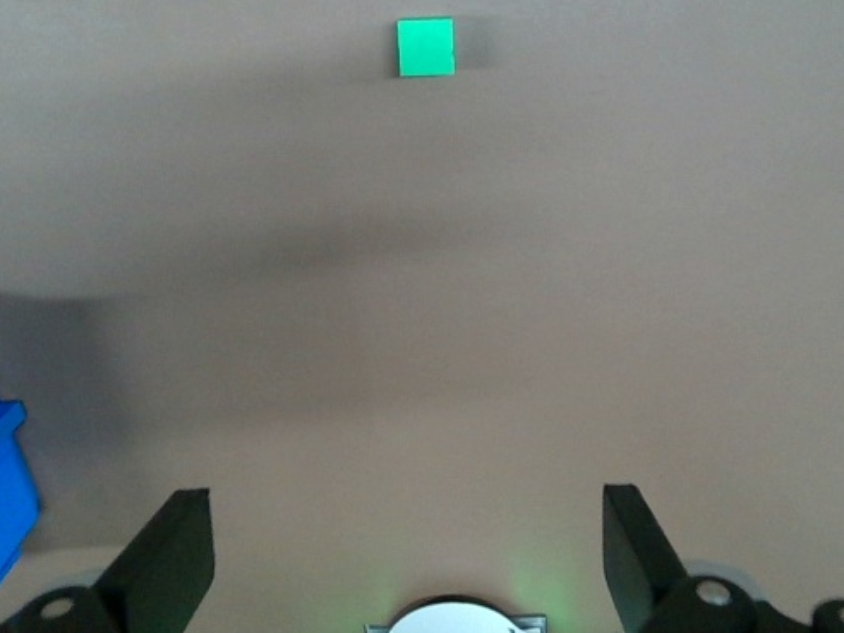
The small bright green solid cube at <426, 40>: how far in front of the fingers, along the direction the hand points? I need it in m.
Approximately 0.289m.

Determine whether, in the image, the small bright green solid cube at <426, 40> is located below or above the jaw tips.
Above.

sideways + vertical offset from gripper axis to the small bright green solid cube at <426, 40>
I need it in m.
Left by 0.003m, up by 0.168m.

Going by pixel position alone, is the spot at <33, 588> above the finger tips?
No.

